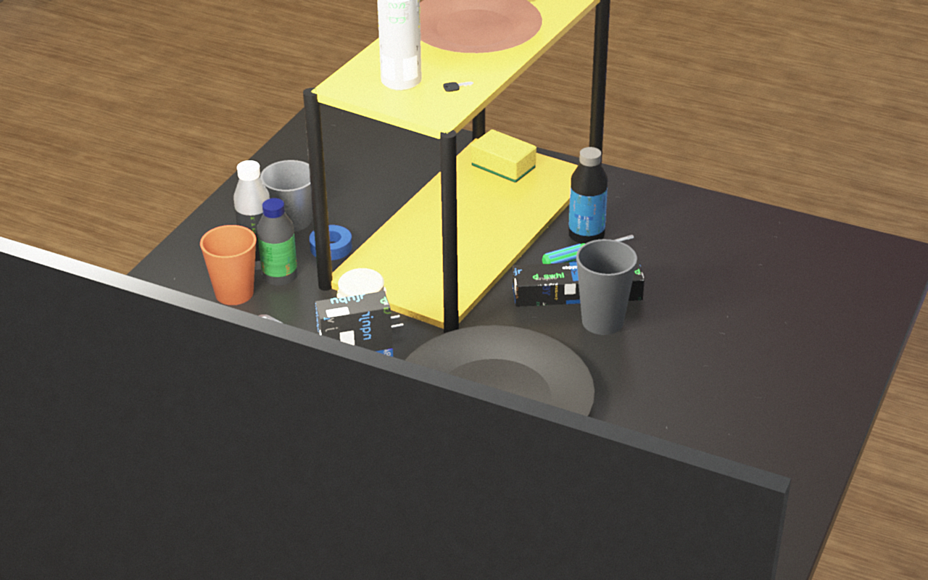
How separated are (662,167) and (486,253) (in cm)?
167.1

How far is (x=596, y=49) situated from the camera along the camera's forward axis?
234.1cm

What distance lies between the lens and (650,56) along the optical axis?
433.3 cm

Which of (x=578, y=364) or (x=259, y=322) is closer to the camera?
(x=259, y=322)

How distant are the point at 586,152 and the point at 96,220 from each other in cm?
179.0

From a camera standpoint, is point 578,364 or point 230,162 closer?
point 578,364

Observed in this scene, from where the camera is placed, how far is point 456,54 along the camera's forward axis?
2.152 metres

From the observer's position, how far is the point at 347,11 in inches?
179.29

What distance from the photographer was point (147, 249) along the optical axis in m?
3.651

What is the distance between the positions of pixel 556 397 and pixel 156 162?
6.940 ft

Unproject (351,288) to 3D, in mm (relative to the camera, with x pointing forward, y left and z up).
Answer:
(2046, 144, 1)

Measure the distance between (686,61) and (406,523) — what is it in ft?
9.485

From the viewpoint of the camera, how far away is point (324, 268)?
7.346 ft

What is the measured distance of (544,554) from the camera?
5.115ft

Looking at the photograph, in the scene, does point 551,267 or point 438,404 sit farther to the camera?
point 551,267

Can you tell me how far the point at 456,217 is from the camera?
206.5 cm

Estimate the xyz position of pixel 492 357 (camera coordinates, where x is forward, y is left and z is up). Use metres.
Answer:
(2.136, -0.038, -0.090)
